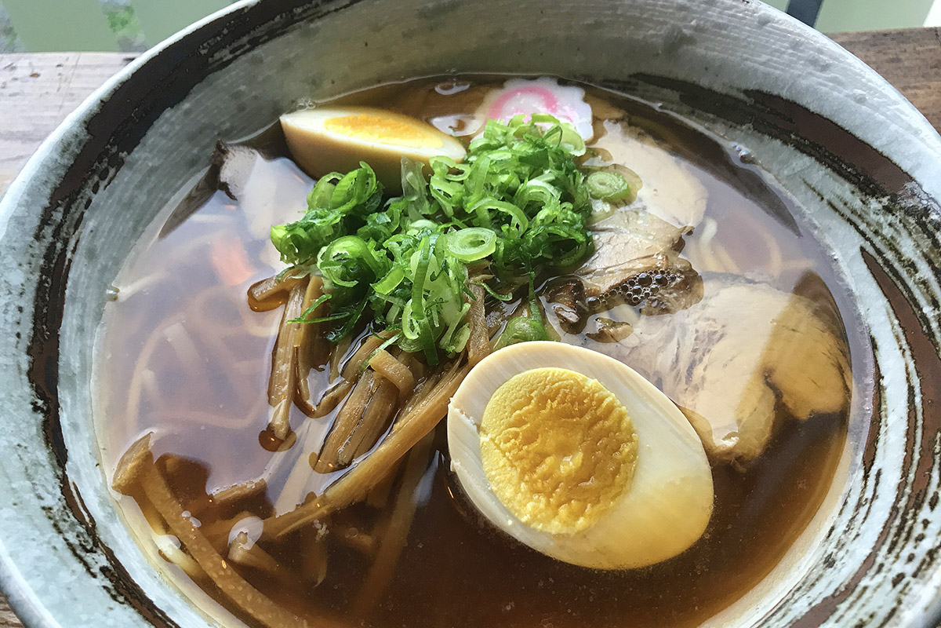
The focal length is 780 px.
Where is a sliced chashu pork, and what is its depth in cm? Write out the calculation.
Position in the image: (742, 363)
Endpoints: (593, 348), (848, 370)
Span in the image = √((848 - 593)² + (370 - 348)²) = 256 px
Actual span ≈ 5.6 cm
Depth = focal length · actual span / span in the image = 780 · 5.6 / 256 = 17.1 cm
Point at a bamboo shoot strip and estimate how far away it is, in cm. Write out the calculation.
Position in the image: (372, 461)
Endpoints: (263, 537), (470, 369)
Span in the image = √((470 - 263)² + (537 - 369)²) = 267 px
Actual span ≈ 5.3 cm
Depth = focal length · actual span / span in the image = 780 · 5.3 / 267 = 15.5 cm
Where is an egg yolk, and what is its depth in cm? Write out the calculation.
Position in the image: (557, 449)
Endpoints: (521, 374), (591, 524)
Span in the image = √((591 - 521)² + (524 - 374)²) = 166 px
Actual span ≈ 3.2 cm
Depth = focal length · actual span / span in the image = 780 · 3.2 / 166 = 15.0 cm
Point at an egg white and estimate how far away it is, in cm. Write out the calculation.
Position in the image: (649, 491)
Endpoints: (461, 386), (706, 525)
Span in the image = √((706 - 461)² + (525 - 386)²) = 282 px
Actual span ≈ 5.4 cm
Depth = focal length · actual span / span in the image = 780 · 5.4 / 282 = 14.9 cm
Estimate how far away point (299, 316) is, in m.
0.169
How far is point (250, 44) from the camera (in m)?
0.194
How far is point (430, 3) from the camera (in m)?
0.207
